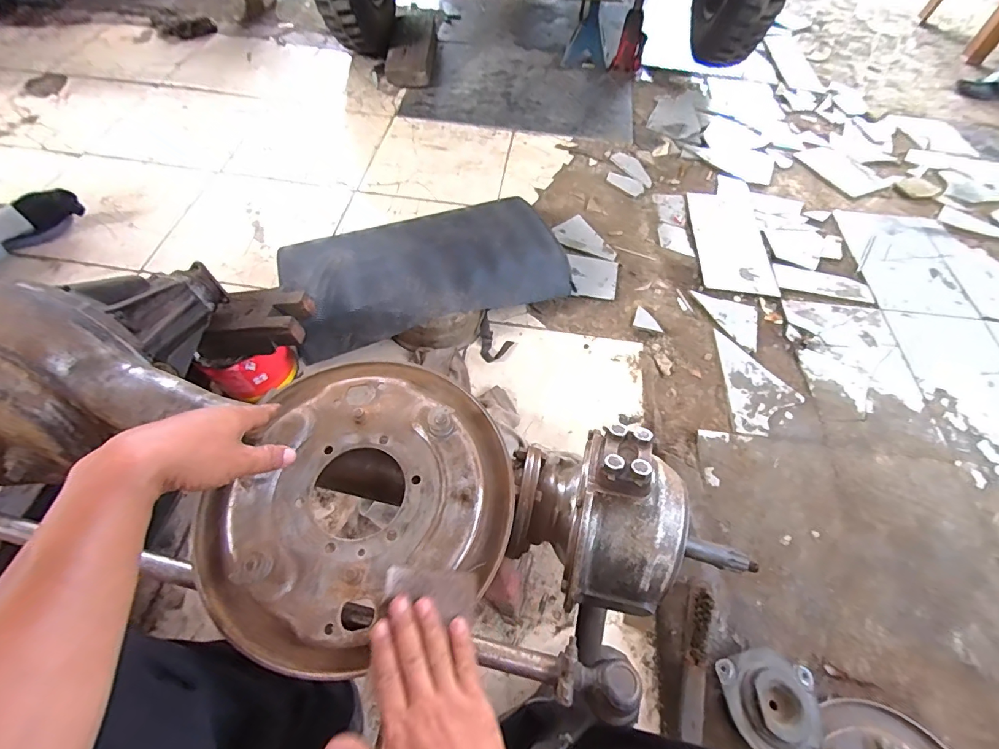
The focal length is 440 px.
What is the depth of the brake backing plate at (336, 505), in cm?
44.5
